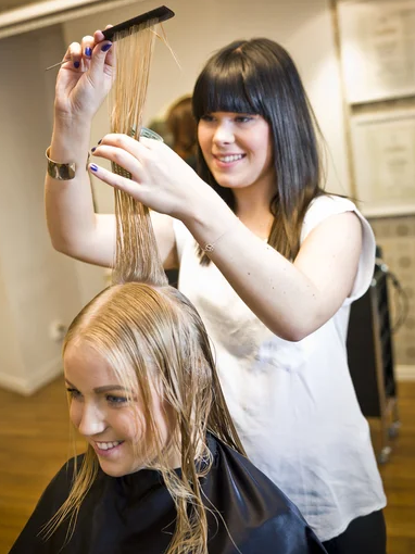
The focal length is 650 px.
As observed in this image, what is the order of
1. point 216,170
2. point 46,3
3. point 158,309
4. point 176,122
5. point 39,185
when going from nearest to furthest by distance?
point 158,309, point 216,170, point 46,3, point 176,122, point 39,185

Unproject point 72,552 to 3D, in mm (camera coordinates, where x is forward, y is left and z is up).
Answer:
(1183, 246, -501)

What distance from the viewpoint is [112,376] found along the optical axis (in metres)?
1.01

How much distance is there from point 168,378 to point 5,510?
2291 mm

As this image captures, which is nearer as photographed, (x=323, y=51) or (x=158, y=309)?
(x=158, y=309)

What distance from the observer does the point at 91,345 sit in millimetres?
1021

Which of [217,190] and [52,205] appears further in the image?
[217,190]

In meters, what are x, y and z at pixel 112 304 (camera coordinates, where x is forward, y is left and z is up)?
(1.05, 0.15, -0.04)

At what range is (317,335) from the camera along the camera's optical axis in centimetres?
124

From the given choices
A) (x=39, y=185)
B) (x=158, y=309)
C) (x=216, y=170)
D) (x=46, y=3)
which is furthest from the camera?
(x=39, y=185)

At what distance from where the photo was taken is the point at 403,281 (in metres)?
3.68

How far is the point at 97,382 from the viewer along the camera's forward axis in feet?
3.33

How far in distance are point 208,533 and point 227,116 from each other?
0.74m

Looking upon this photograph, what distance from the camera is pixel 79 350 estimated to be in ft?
3.38

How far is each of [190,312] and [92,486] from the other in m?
0.42

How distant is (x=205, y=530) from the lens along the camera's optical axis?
3.47ft

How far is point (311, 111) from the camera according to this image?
132 centimetres

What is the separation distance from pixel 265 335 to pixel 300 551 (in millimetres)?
370

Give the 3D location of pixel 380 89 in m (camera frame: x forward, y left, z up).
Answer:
(3.45, -0.91, 0.99)

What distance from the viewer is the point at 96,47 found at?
37.6 inches

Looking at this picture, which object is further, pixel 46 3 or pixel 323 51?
pixel 323 51

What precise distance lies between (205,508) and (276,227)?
526mm

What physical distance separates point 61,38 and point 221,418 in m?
3.47
